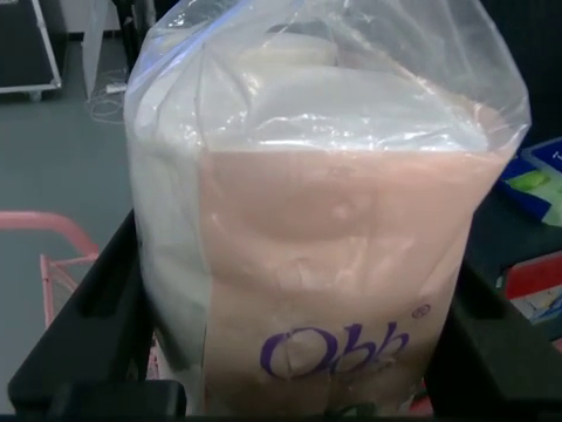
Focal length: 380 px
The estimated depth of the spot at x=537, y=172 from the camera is 0.5 metres.
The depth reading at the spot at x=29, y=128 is 1.9 metres.
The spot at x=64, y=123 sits 2.0 metres from the camera.
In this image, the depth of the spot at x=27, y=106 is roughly 2.1 metres.
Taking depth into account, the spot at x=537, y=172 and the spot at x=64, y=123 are 2.1 metres apart.
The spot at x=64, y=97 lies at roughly 2.2 metres from the camera.
